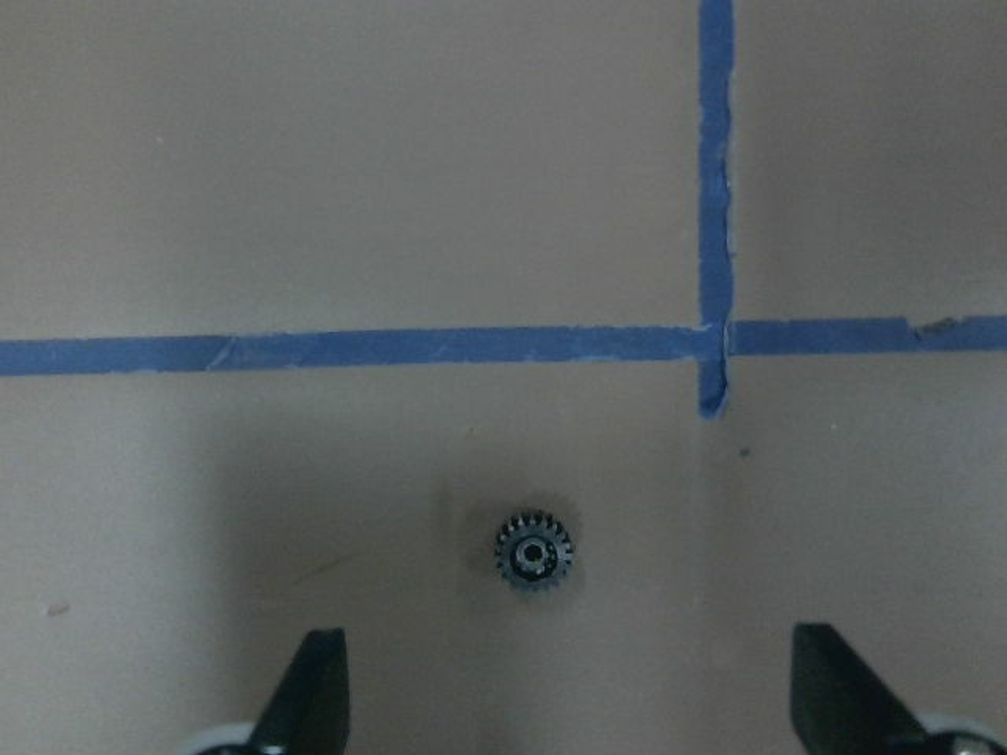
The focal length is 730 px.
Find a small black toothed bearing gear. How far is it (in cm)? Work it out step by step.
Location: (532, 541)
Endpoints: (534, 511), (534, 590)
Apparent size = 590 - 511 = 79 px
Real size ~ 2.3 cm
Distance from the camera = focal length * real size / apparent size = 730 * 2.3 / 79 = 21.3 cm
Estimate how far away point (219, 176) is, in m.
0.20
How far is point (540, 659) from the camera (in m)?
0.21
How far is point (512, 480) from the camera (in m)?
0.21
